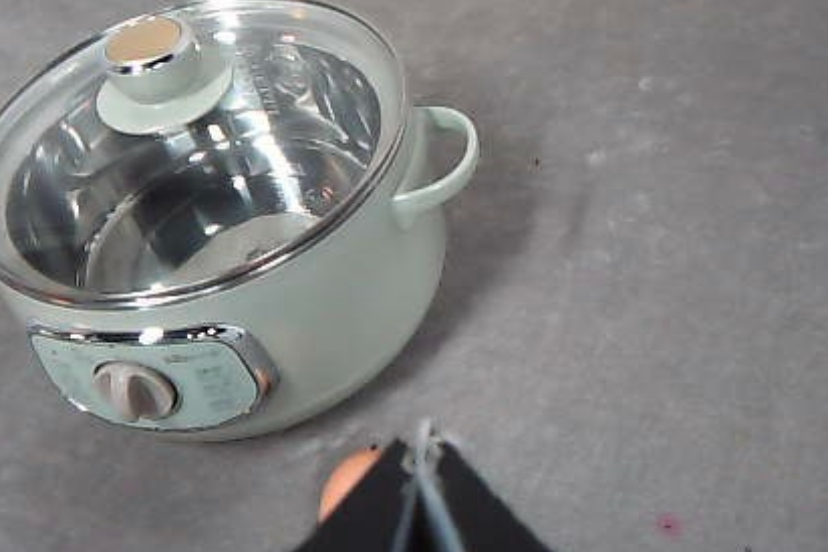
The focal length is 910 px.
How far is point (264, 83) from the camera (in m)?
0.51
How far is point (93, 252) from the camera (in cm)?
52.1
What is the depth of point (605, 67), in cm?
65.7
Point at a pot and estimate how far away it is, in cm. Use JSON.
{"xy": [222, 289], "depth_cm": 39.9}
